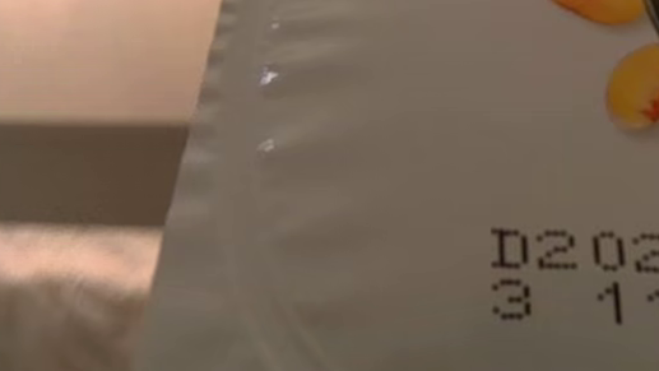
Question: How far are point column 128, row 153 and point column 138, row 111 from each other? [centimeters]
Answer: Approx. 2.9 centimeters

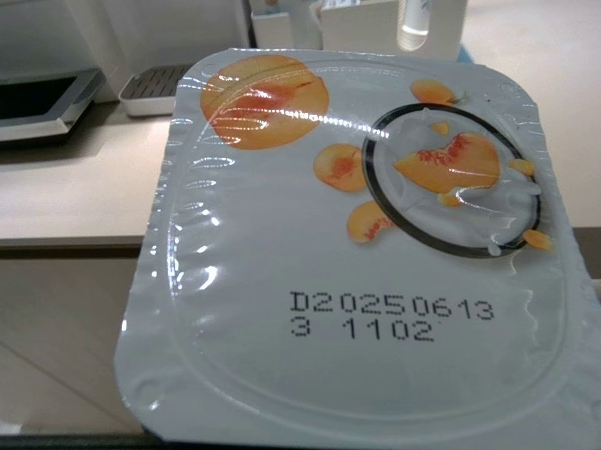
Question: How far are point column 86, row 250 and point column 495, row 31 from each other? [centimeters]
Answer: Approx. 67.2 centimeters

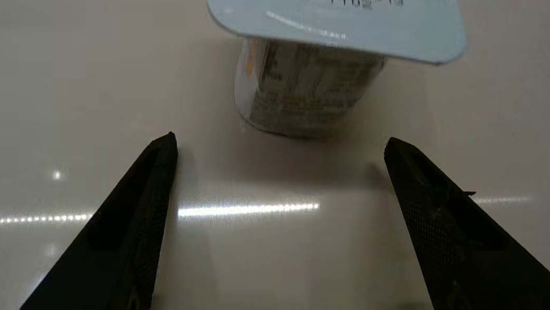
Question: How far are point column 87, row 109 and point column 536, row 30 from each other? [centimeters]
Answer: Approx. 20.8 centimeters

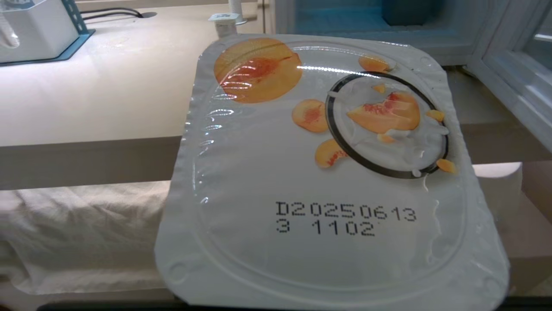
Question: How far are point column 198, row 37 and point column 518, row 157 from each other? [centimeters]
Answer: Approx. 70.7 centimeters

